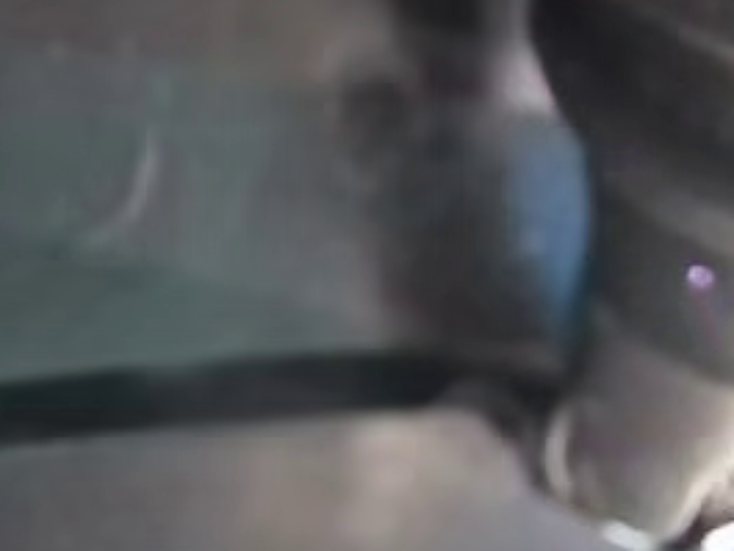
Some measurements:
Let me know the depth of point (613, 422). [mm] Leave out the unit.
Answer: 96
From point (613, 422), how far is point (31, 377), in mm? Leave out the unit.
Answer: 67
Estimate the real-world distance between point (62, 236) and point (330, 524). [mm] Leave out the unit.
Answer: 50
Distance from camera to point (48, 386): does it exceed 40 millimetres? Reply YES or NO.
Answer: YES
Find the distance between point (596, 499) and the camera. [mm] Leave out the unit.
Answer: 110
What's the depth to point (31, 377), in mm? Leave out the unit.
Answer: 97
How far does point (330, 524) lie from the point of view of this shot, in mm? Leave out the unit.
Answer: 110
